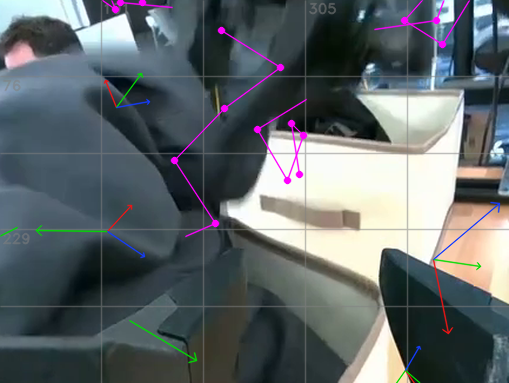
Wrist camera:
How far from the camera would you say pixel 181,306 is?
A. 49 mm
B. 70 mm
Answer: B.
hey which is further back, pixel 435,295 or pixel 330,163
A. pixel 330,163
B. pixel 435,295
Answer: A.
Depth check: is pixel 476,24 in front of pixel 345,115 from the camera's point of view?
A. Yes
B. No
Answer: B.
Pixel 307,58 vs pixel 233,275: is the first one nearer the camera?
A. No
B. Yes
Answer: A.
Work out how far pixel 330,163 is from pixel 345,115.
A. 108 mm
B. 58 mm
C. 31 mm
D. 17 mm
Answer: A.
